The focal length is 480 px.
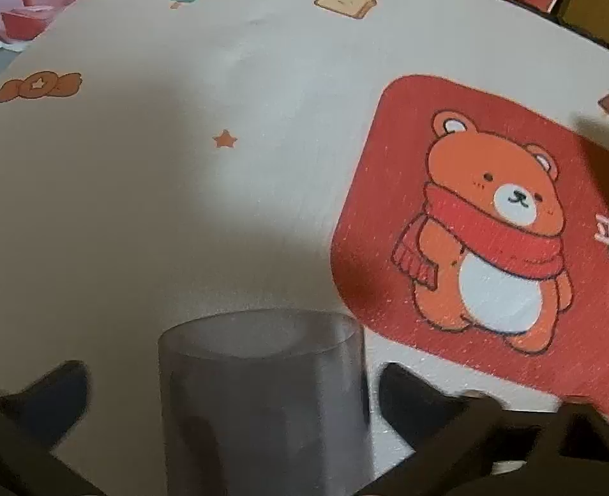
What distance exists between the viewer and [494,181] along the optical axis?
0.798 feet

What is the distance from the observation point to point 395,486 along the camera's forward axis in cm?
6.7

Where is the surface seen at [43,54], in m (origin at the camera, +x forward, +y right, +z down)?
(0.268, -0.172, -0.134)

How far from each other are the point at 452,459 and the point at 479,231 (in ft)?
0.559

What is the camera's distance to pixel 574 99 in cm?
29.1

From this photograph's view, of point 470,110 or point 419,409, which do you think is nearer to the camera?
point 419,409

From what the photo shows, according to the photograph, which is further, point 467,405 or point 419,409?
point 419,409

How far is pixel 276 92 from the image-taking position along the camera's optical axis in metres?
0.259

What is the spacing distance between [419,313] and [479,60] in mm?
195

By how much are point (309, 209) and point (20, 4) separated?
707 mm

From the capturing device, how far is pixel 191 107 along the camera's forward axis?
248 millimetres

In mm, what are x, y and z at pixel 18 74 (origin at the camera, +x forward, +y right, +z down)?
(257, -183, -116)

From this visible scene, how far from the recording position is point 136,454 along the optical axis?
0.531 ft

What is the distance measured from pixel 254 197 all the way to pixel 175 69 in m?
0.105

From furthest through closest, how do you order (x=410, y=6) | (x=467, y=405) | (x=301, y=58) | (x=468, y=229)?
(x=410, y=6) → (x=301, y=58) → (x=468, y=229) → (x=467, y=405)

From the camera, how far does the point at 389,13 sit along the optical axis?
31.1cm

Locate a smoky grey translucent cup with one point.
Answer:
(262, 399)

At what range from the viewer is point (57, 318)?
183mm
